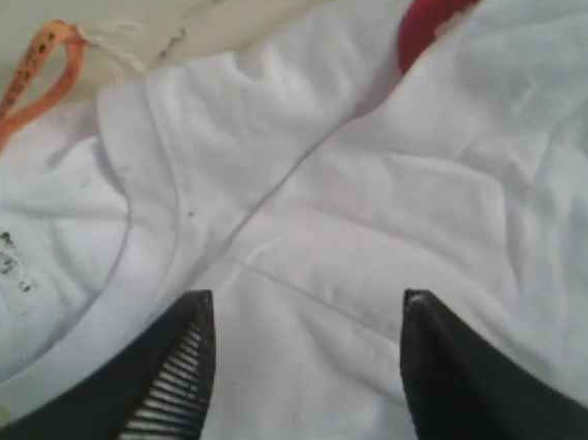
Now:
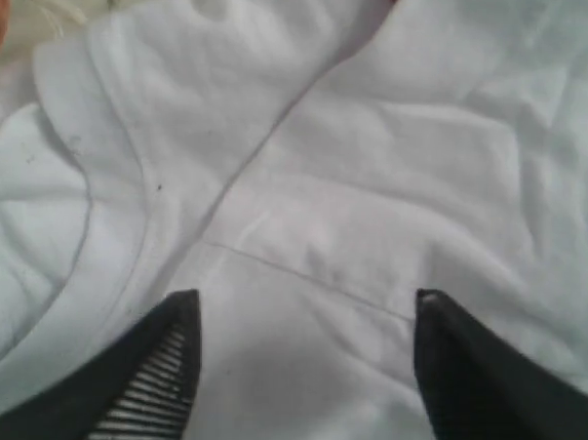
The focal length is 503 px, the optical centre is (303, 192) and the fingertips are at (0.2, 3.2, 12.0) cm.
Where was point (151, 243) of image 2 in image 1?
[178, 263]
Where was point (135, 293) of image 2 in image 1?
[161, 304]
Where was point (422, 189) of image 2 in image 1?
[419, 229]
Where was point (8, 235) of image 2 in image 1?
[56, 248]
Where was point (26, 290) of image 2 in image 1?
[64, 299]
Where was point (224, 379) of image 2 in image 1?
[232, 389]
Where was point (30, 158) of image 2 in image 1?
[84, 183]
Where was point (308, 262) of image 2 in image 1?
[313, 282]
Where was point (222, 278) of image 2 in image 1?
[235, 290]
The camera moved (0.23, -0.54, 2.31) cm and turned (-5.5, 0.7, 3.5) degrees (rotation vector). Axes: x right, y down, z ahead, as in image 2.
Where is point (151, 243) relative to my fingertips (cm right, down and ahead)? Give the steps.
In image 1: (178, 263)
Lens distortion: small
With the camera's turn undone = (178, 263) rotated by (5.5, -0.7, -3.5) degrees = (176, 222)
Shift in x = 176 − 151 = 25 px
Pixels from centre = 176 − 303 = -127 px
Depth = (focal length × move right − pixels from centre × move ahead) / shift = (503 × 0.23 − (-127) × 2.31) / 25 = (115.69 − (-293.37)) / 25 = 409.06 / 25 = 16.4 cm
Right of the camera = (x − centre x) × depth / focal length = (151 − 303) × 16.4 / 503 = -5.0 cm
Down from the camera = (y − centre y) × depth / focal length = (243 − 192) × 16.4 / 503 = 1.7 cm
From the fingertips = (right, down, depth) − fingertips = (-5.0, 1.7, 16.4) − (0.2, 3.2, 12.0) = (-5.2, -1.5, 4.4) cm
If I closed now, would that point be between the fingertips? no
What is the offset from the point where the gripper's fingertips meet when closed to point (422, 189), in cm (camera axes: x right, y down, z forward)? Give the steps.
In image 1: (419, 229)
Lens distortion: small
With the camera's turn undone = (419, 229) rotated by (5.5, -0.7, -3.5) degrees = (413, 174)
Shift in y = 174 − 189 = -15 px
Pixels from centre = 174 − 192 = -18 px
Depth = (focal length × move down − pixels from centre × move ahead) / shift = (503 × (-0.54) − (-18) × 2.31) / (-15) = (-271.62 − (-41.58)) / (-15) = -230.04 / (-15) = 15.3 cm
Right of the camera = (x − centre x) × depth / focal length = (422 − 303) × 15.3 / 503 = 3.6 cm
Down from the camera = (y − centre y) × depth / focal length = (189 − 192) × 15.3 / 503 = -0.1 cm
From the fingertips = (right, down, depth) − fingertips = (3.6, -0.1, 15.3) − (0.2, 3.2, 12.0) = (3.4, -3.3, 3.3) cm
If I closed now, would that point be between the fingertips? no
